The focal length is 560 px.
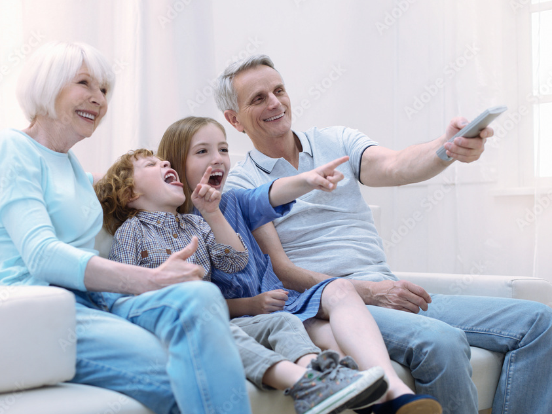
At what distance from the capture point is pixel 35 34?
1.99 meters

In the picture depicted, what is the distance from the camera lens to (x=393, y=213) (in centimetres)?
312

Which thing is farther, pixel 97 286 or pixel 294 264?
pixel 294 264

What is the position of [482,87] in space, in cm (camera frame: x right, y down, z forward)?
(99, -57, 272)

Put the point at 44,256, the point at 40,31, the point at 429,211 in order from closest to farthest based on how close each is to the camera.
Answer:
the point at 44,256 → the point at 40,31 → the point at 429,211

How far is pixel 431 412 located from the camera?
40.0 inches

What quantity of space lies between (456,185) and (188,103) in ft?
4.51

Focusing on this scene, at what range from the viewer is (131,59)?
2.25 metres

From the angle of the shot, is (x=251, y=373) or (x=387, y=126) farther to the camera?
(x=387, y=126)

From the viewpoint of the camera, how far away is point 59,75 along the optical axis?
4.15 ft

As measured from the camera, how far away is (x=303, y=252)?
1693 millimetres

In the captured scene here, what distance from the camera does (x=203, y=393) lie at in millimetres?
934

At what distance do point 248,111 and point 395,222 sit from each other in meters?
1.52

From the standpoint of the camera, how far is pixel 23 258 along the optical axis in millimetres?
1087

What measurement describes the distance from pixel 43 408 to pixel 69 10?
1.63 meters

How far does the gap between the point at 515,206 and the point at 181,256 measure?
2004 millimetres

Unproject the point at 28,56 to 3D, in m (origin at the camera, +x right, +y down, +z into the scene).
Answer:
(-0.87, -0.53, 1.96)

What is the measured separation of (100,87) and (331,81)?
1885mm

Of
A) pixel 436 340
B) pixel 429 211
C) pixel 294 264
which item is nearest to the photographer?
pixel 436 340

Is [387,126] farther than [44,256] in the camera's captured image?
Yes

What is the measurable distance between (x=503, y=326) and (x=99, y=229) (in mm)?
1056

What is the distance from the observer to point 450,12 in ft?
9.39

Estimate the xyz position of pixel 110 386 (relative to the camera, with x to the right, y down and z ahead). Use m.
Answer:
(-0.30, 0.33, 1.02)
